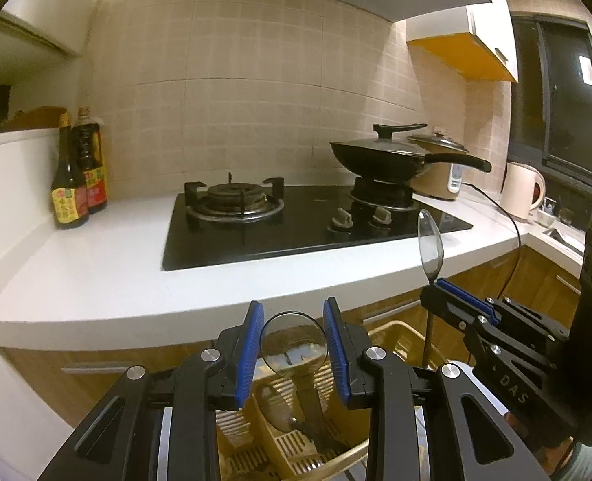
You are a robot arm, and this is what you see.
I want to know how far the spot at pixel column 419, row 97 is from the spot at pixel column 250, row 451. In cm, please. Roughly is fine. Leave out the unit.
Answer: 131
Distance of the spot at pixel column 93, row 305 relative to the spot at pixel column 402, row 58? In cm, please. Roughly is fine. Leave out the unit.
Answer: 127
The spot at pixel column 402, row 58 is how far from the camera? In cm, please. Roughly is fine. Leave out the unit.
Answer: 81
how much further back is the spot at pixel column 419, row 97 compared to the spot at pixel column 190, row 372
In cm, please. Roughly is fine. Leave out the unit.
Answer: 86
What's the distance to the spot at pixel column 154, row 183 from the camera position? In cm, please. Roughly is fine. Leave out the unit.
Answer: 69
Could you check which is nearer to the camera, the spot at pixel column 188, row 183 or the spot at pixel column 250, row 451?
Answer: spot at pixel column 250, row 451
